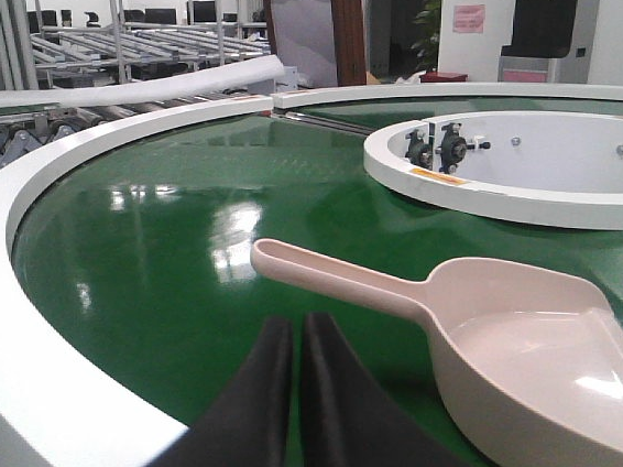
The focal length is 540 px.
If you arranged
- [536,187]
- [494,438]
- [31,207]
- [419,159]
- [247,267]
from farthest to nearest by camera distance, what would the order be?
[536,187]
[419,159]
[31,207]
[247,267]
[494,438]

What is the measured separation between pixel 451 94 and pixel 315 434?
1.708 metres

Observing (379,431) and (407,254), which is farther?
(407,254)

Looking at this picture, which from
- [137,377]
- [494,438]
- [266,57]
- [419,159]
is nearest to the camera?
[494,438]

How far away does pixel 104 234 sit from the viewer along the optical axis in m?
0.642

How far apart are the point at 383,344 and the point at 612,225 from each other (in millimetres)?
364

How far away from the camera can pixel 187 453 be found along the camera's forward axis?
69 millimetres

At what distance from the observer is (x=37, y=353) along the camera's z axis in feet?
1.130

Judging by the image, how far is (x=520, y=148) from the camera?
46.01 inches

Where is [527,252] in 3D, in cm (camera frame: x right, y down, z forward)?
(23.1, 2.0, 59.6)

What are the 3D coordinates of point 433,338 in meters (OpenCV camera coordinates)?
(0.074, 0.064, 0.339)

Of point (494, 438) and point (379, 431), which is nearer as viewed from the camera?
point (379, 431)

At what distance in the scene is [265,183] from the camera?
0.838 metres

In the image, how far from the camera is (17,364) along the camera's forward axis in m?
0.334

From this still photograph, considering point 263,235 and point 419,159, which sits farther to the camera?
point 419,159

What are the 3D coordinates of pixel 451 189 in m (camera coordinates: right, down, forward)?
(0.176, -0.055, 0.693)

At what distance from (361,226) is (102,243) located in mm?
304

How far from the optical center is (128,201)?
0.752m

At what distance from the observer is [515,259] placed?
581mm

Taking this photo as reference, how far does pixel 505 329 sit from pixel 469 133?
0.782m

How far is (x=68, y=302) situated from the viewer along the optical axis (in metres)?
0.490

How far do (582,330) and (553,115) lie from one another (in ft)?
2.735

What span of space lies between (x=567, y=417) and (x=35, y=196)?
0.680 m
